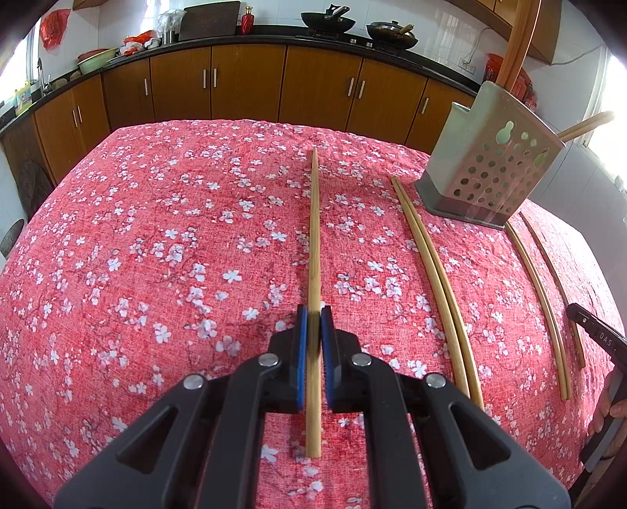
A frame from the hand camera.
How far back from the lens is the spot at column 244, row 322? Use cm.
12.4

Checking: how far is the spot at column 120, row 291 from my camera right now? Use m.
0.116

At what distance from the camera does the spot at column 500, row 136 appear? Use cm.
13.9

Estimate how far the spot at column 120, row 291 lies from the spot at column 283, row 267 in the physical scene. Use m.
0.111

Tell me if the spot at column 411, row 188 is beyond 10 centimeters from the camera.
yes

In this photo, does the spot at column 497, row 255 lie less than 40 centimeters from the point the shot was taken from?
yes

